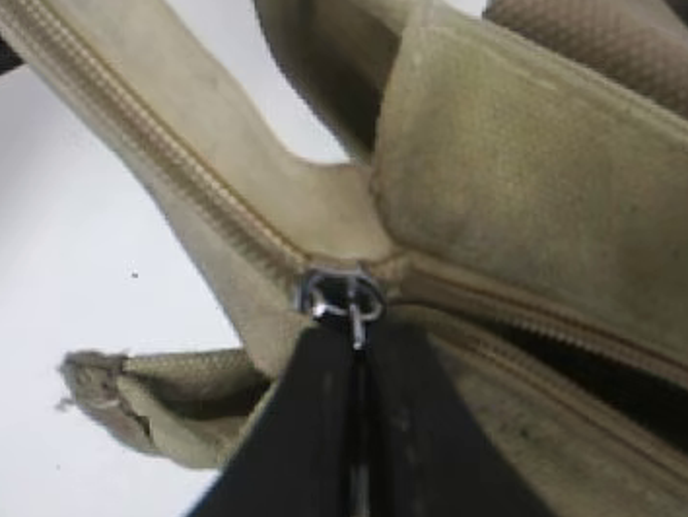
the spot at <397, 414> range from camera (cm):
9.5
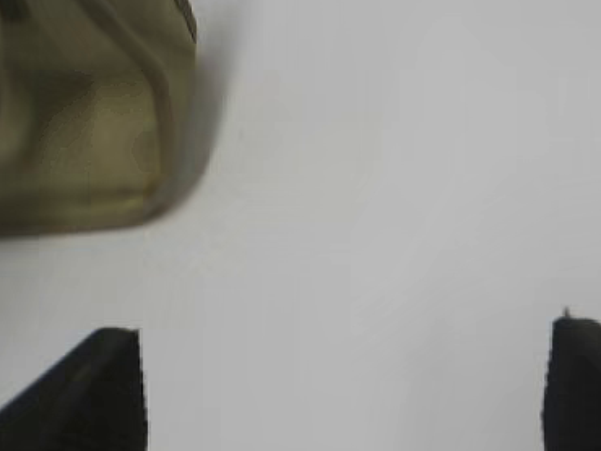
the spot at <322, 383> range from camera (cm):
37.6
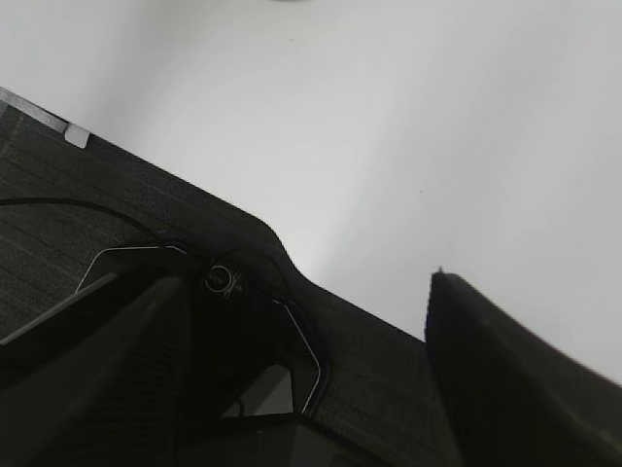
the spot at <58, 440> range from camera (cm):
6.1
